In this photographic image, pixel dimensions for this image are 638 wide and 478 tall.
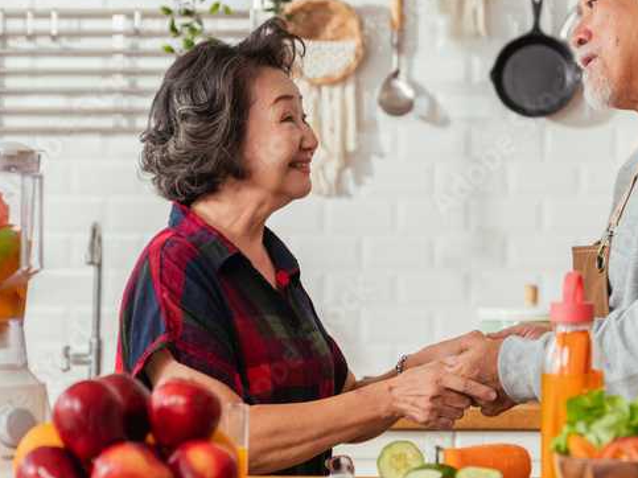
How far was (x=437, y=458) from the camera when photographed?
123 inches

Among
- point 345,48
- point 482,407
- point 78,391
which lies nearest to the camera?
point 78,391

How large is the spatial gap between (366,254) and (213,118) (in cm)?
167

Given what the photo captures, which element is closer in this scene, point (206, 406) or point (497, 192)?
point (206, 406)

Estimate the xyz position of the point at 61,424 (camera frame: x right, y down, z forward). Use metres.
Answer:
(-0.27, 0.19, 1.28)

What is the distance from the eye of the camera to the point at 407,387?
76.4 inches

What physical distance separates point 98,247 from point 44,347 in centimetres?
52

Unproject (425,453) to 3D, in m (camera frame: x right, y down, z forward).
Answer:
(0.28, 0.56, 3.18)

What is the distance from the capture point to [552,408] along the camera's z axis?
4.75ft

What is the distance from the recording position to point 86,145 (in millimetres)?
3834

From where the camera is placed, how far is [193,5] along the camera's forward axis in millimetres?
3743

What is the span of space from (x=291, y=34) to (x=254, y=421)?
777mm

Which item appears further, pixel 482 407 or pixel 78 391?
pixel 482 407

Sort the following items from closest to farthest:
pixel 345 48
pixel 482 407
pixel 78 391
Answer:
pixel 78 391 → pixel 482 407 → pixel 345 48

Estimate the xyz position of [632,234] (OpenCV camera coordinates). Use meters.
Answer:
(0.47, -0.01, 1.79)

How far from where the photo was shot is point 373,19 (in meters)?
3.80

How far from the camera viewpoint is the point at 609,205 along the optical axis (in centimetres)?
381

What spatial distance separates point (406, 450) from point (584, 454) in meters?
0.47

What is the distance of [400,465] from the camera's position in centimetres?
165

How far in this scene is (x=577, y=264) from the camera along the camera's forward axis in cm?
229

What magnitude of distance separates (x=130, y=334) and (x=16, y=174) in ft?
1.34

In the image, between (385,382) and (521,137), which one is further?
(521,137)

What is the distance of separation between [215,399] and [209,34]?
2.50 m
